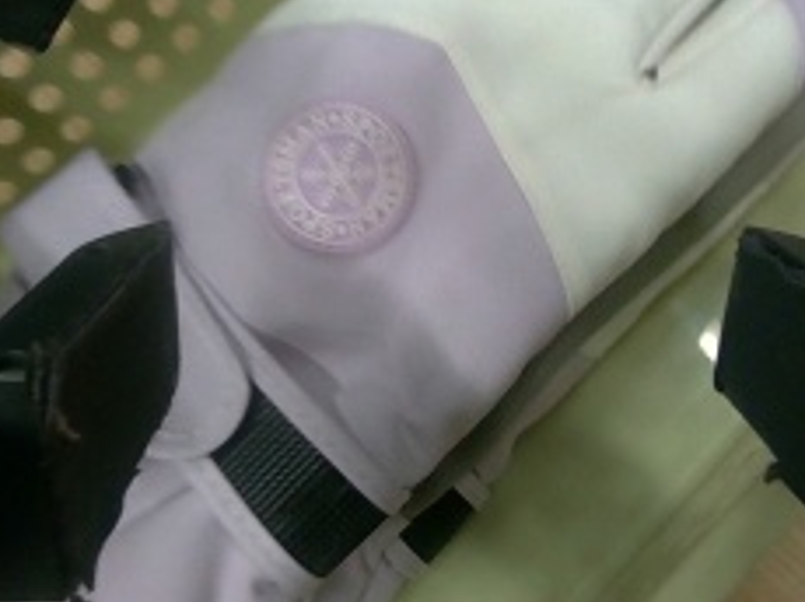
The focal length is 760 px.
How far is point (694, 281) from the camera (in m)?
0.189
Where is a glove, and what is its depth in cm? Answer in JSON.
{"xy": [547, 40], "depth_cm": 14.6}
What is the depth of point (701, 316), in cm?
18.6
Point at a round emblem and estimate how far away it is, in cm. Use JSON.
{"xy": [341, 169], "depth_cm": 14.2}
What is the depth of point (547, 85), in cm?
14.4
